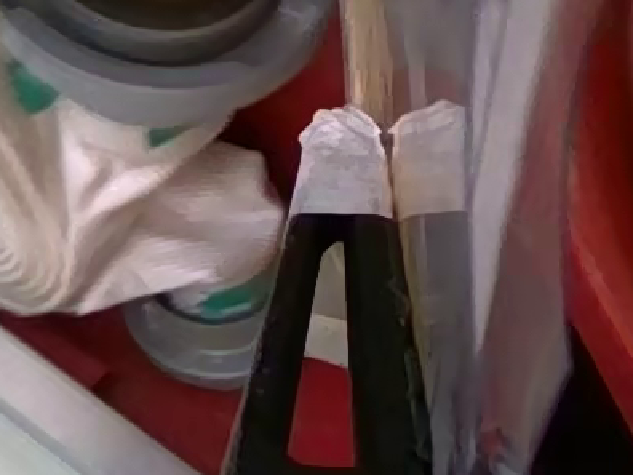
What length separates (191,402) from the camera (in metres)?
0.512

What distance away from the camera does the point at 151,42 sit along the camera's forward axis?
288 mm

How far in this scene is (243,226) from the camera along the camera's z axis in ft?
1.523

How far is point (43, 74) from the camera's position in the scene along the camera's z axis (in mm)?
290

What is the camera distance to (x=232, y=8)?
0.972ft

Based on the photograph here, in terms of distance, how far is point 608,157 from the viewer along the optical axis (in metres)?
0.240
